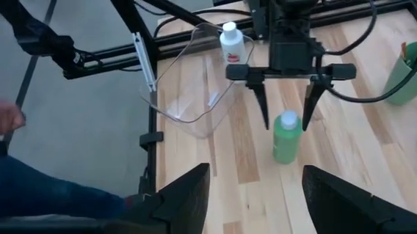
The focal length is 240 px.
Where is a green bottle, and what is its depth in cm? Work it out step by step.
Position in the image: (286, 137)
Edges: (273, 137), (299, 137)
Apparent span = 299 - 273 = 26 px
Physical span ≈ 4.5 cm
Distance from the camera = focal length × physical span / apparent span = 240 × 4.5 / 26 = 41.5 cm
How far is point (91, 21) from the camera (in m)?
2.35
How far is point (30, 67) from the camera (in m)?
2.12
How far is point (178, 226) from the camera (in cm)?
6.6
